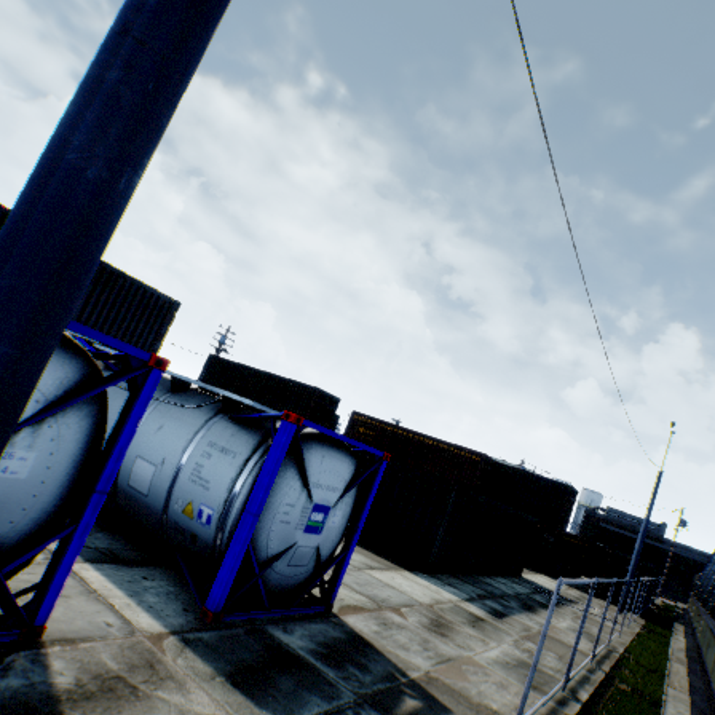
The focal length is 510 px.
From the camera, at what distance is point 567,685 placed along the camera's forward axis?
9760 mm

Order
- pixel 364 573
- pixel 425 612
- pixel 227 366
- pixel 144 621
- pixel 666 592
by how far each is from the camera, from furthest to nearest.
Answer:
1. pixel 666 592
2. pixel 227 366
3. pixel 364 573
4. pixel 425 612
5. pixel 144 621

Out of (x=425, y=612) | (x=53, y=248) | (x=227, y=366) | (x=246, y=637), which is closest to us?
(x=53, y=248)

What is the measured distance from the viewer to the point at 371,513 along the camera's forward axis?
699 inches

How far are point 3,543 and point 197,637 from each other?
103 inches

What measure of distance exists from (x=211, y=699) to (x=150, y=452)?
15.0 ft

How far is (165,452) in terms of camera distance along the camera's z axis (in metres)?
8.63

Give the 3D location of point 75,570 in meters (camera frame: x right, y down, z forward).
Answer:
(-3.79, 2.91, 7.07)

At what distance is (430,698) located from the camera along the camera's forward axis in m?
6.93

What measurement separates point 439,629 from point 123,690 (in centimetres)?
738

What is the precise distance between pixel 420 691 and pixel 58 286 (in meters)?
7.49

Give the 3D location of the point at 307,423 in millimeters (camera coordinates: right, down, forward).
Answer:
(-732, 1022, 7684)

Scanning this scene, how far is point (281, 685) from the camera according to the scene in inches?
231

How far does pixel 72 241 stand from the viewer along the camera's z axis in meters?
1.83

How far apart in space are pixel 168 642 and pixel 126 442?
2479 millimetres

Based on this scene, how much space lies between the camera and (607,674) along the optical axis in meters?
12.2

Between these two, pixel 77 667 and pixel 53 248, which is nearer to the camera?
pixel 53 248

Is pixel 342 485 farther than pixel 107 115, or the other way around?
pixel 342 485

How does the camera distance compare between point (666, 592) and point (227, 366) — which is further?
point (666, 592)

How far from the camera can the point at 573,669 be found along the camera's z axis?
1112 cm

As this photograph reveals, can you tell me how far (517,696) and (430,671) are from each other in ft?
5.53

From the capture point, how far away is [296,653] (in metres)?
6.87

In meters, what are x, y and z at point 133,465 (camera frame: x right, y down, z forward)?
(-3.80, 1.88, 8.94)
